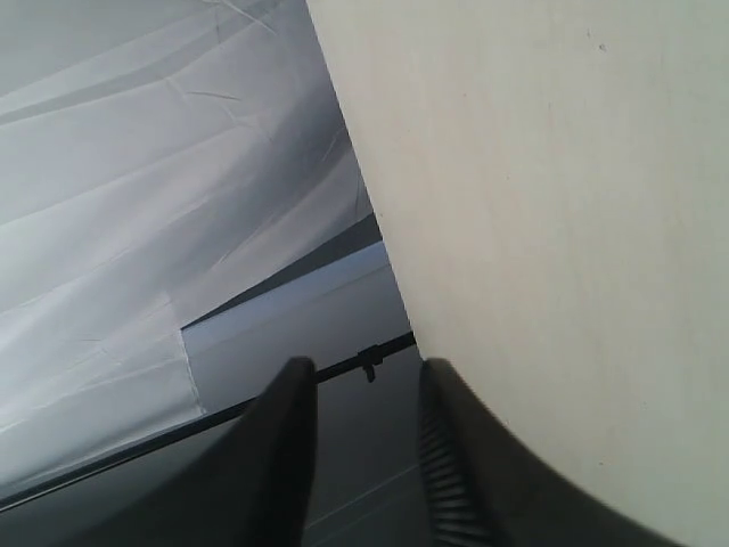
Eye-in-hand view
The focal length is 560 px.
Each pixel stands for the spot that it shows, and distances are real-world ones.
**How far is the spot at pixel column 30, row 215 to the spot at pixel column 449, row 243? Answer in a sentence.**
That's roughly 21.9 in.

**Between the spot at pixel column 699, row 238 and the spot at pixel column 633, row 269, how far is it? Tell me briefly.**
Straight line: 2.0 in.

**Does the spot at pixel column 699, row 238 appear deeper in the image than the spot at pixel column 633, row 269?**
no

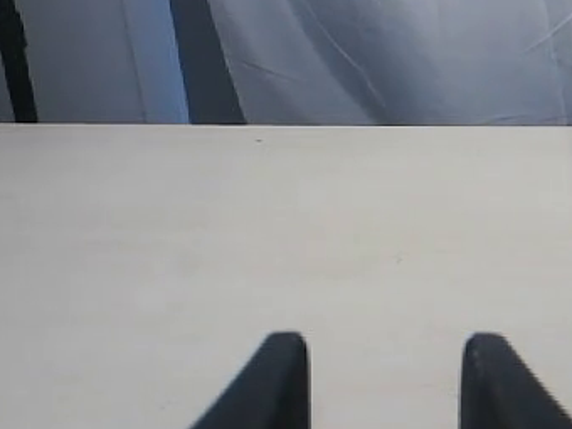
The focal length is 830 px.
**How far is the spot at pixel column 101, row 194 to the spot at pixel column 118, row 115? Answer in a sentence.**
That's roughly 23.2 in.

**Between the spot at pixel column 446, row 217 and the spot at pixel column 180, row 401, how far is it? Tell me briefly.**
Straight line: 8.9 in.

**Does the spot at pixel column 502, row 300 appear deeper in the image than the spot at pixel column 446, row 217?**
no

